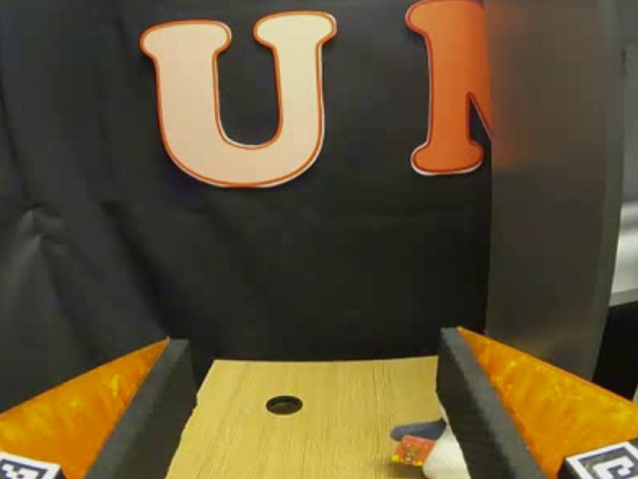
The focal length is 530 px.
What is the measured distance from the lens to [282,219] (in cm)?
85.7

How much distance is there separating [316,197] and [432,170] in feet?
0.627

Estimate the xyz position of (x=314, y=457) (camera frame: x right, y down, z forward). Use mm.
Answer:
(-3, 350, 675)

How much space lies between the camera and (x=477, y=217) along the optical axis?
82.9 cm

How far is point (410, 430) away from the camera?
22.40 inches

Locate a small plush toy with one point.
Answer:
(435, 461)

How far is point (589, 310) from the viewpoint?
1.292 feet

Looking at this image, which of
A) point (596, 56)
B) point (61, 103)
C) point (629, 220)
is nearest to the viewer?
point (596, 56)

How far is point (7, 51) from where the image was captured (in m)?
0.726

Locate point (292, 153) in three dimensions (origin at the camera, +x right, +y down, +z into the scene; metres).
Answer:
(-0.043, -0.153, 0.816)

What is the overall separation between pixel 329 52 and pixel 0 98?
57.2 centimetres

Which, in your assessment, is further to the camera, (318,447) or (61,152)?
(61,152)

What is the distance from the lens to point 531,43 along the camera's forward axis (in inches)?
17.85

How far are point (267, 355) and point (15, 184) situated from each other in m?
0.567

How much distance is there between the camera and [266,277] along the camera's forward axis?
891 mm

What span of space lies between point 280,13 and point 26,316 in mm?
735

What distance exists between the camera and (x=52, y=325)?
85.6cm

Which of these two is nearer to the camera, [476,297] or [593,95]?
[593,95]
